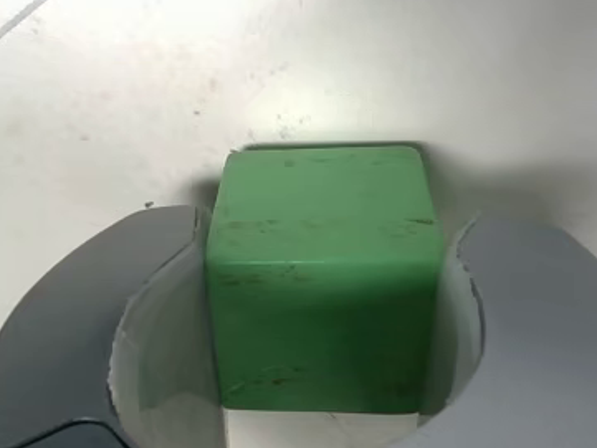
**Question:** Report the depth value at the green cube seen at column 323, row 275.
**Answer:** 10.9 cm

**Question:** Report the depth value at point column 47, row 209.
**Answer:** 16.4 cm

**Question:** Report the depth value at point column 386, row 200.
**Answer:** 12.4 cm

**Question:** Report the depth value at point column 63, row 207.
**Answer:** 16.3 cm

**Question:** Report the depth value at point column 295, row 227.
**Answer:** 11.7 cm

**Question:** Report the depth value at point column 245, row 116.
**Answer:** 14.5 cm

